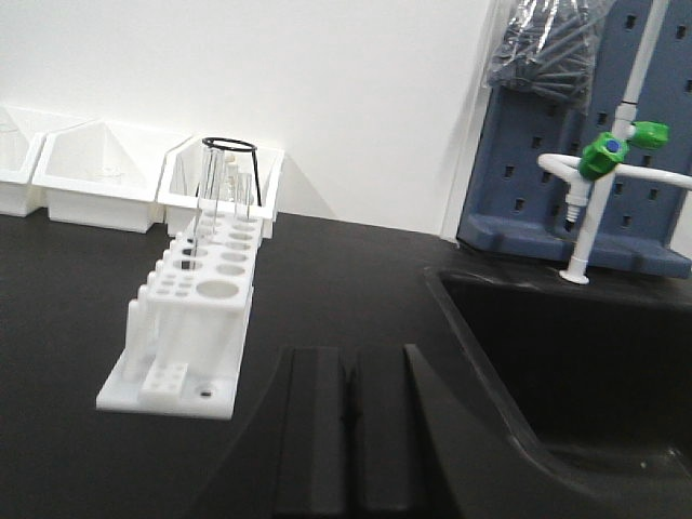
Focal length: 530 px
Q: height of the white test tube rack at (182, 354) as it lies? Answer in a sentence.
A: I'd say 95 millimetres.
